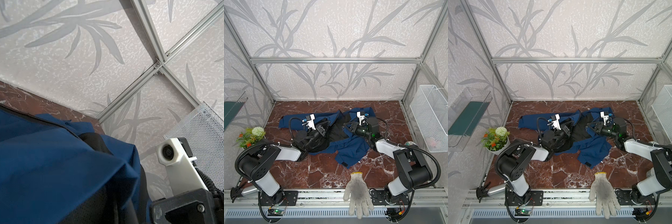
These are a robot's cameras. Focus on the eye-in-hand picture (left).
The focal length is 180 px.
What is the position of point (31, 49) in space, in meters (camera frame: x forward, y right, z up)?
(0.467, -0.207, 0.151)

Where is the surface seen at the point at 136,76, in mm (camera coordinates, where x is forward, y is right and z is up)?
(800, 111, 153)

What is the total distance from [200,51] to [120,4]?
43.0cm

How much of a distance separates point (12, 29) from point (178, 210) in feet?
1.500

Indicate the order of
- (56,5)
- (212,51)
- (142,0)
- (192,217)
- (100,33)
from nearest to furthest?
(192,217) < (56,5) < (142,0) < (100,33) < (212,51)

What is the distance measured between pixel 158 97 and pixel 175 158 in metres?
0.567

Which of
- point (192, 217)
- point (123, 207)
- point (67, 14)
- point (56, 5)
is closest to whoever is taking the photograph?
point (123, 207)

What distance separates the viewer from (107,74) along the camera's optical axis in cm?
69.5

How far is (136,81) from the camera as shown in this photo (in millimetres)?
819

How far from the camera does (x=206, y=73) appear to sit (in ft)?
2.331

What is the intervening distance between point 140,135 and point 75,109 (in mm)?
295

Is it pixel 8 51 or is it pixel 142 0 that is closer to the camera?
pixel 8 51

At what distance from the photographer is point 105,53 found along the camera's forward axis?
1.998ft

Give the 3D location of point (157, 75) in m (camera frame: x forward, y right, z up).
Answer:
(0.798, 0.207, 0.155)

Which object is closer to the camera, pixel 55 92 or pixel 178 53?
pixel 55 92

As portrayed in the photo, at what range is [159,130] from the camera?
75.1cm

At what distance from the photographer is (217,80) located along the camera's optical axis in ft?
2.252

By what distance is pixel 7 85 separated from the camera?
17.63 inches

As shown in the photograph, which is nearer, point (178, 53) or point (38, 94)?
point (38, 94)

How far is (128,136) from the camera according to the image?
0.811 meters

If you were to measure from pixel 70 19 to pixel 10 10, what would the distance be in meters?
0.136

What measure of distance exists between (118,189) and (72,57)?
514 mm

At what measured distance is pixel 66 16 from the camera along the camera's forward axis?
0.452 metres
